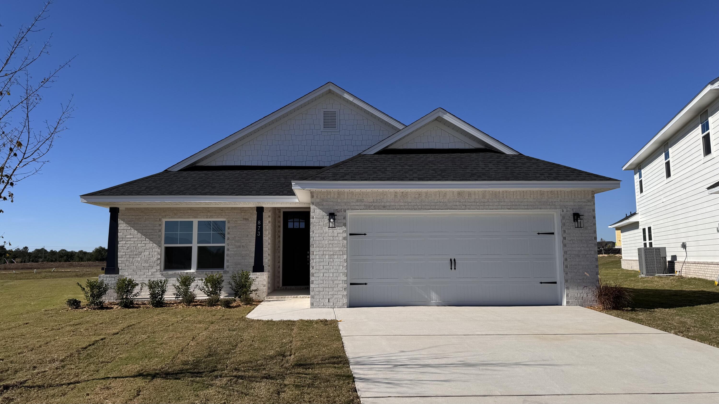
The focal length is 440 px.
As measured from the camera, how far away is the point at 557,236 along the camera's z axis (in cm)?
1081

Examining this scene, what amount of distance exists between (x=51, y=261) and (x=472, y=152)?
4583 centimetres

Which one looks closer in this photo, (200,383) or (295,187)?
(200,383)

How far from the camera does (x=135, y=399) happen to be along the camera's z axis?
14.5 ft

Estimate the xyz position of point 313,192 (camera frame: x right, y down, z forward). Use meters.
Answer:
(-1.10, -0.23, 10.61)

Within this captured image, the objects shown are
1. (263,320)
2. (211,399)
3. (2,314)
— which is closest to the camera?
(211,399)

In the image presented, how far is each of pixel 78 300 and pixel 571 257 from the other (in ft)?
41.8

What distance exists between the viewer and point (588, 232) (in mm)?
10672

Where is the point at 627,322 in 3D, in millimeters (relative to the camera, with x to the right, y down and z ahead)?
(5206, 2348, 8531)

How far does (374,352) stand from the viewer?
6305mm

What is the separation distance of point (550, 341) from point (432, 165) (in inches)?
223

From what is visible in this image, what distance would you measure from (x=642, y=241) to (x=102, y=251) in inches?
1825

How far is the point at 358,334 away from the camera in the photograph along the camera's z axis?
295 inches

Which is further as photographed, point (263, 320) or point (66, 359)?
point (263, 320)

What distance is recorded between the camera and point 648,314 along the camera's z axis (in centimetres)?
945

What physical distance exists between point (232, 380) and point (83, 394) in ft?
4.99

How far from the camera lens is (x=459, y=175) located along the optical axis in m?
10.8

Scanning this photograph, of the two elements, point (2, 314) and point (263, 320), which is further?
point (2, 314)

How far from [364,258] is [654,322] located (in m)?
6.11

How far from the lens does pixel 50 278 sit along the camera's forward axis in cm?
2370

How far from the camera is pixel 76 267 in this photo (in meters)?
32.5

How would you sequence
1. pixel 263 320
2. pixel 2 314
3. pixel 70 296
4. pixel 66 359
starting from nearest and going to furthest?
pixel 66 359 → pixel 263 320 → pixel 2 314 → pixel 70 296

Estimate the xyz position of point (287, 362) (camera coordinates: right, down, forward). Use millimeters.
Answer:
(-929, 2091, 5699)
